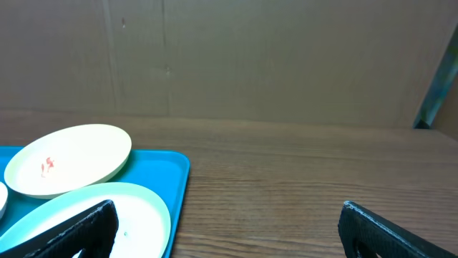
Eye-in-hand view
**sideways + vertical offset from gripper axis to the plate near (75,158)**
Left 28.6 cm, then down 15.9 cm.

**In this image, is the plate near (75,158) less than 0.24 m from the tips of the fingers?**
No.

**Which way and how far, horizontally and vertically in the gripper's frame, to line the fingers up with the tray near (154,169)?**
Left 13.2 cm, then down 17.1 cm.

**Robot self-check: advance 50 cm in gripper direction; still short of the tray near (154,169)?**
No.

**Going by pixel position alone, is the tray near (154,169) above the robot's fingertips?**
Yes.

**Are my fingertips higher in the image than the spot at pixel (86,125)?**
No.

